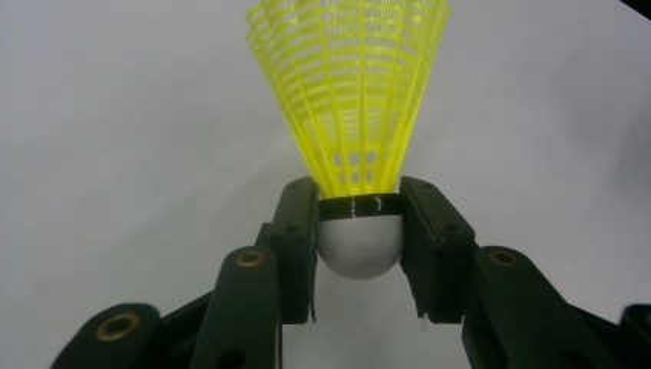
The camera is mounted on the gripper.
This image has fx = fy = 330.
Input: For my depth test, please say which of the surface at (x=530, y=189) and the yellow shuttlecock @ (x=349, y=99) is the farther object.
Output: the surface at (x=530, y=189)
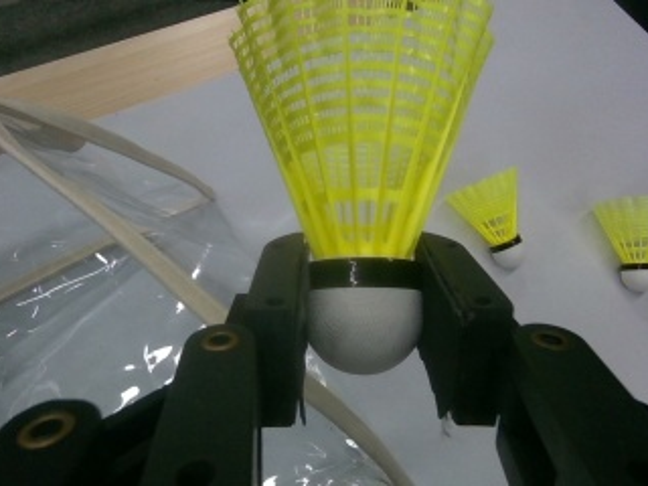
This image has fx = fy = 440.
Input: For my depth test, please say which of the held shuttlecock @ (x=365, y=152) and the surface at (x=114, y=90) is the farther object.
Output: the surface at (x=114, y=90)
